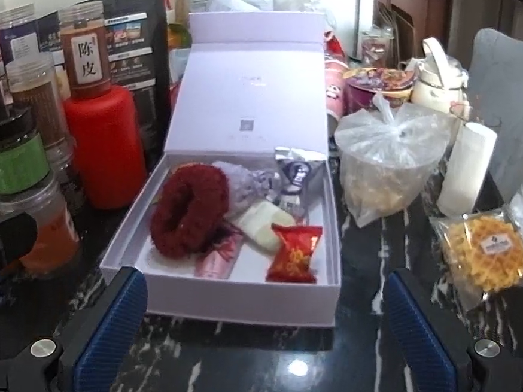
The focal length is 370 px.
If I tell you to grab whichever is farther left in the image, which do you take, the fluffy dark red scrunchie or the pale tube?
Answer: the fluffy dark red scrunchie
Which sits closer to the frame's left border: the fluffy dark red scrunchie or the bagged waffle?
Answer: the fluffy dark red scrunchie
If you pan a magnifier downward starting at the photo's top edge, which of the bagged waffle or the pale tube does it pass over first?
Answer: the pale tube
